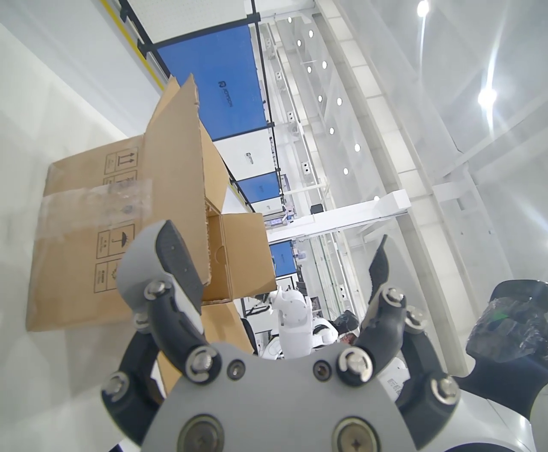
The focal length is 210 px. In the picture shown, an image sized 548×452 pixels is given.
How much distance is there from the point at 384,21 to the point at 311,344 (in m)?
6.538

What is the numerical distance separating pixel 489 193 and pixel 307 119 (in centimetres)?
547.5

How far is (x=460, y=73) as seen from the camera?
321.0 cm

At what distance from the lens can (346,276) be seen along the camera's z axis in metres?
6.757

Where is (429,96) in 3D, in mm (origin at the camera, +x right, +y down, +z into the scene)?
(3036, -2632, 3910)

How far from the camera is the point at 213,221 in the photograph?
0.555m

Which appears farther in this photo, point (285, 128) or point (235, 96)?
point (285, 128)

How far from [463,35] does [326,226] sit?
4453 millimetres

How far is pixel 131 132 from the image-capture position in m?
1.463

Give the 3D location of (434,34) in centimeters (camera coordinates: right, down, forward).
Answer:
(285.9, -353.4, 336.3)

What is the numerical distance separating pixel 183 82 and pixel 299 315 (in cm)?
263.8

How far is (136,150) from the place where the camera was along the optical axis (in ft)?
0.884

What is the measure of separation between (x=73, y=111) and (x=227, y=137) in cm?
300.6

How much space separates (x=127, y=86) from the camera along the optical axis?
4.896 feet

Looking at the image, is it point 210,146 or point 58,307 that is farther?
point 210,146

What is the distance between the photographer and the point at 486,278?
3.784m

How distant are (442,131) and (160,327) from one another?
5381 millimetres

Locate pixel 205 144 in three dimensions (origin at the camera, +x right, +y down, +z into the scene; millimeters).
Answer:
(-160, -180, 444)

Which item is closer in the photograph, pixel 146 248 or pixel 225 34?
pixel 146 248

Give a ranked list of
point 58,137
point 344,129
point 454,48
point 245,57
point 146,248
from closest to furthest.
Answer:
point 146,248, point 58,137, point 245,57, point 454,48, point 344,129

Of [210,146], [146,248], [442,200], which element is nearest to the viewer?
[146,248]

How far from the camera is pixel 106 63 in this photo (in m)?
1.297

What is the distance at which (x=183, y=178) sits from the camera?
0.706ft
